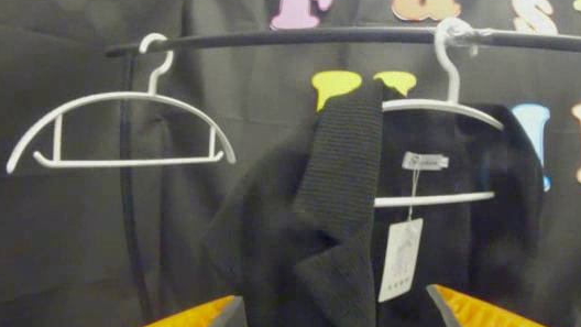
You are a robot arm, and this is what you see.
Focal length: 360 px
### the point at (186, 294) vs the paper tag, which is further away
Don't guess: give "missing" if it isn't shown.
point at (186, 294)

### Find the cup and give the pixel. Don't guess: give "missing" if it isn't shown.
missing

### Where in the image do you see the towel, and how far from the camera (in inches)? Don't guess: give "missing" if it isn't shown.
missing

